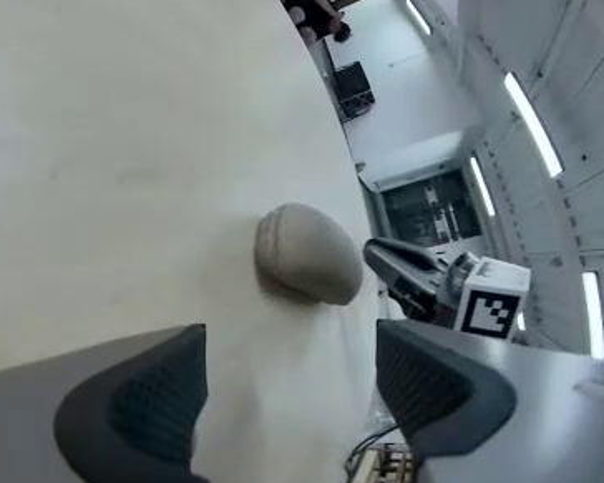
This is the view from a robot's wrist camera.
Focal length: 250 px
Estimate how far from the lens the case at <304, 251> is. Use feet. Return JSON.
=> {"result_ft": 0.8}
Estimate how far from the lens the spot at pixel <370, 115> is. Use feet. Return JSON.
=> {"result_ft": 15.3}
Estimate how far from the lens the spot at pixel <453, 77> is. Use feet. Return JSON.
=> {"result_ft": 12.5}
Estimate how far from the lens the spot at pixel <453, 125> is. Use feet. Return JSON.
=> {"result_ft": 13.1}
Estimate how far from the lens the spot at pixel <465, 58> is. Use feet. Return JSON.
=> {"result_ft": 10.6}
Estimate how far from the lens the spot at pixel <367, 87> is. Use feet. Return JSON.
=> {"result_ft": 13.6}
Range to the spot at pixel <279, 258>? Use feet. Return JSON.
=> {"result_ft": 0.7}
